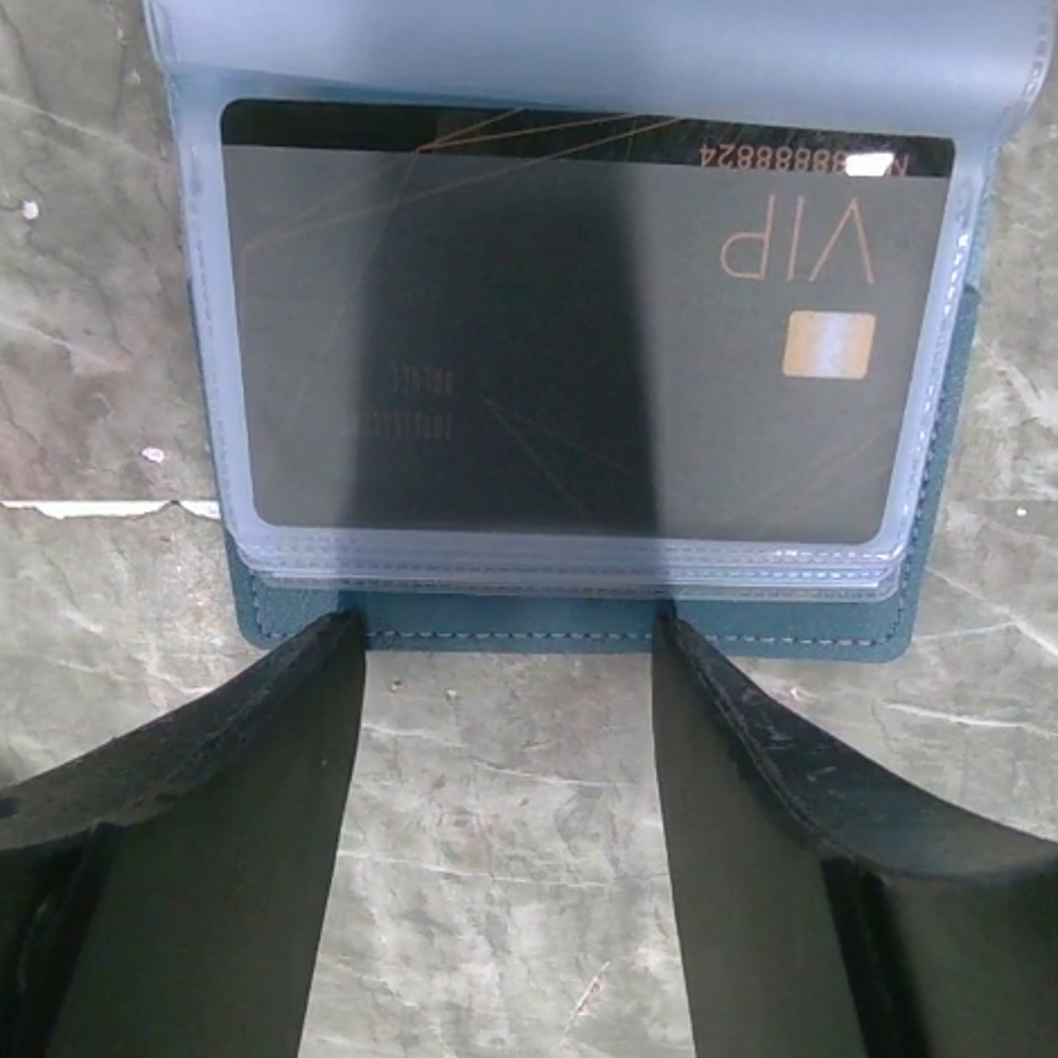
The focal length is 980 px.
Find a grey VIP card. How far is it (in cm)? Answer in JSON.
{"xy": [578, 314], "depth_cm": 12.1}
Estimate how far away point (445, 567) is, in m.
0.136
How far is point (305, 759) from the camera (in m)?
0.110
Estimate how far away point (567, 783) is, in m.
0.168
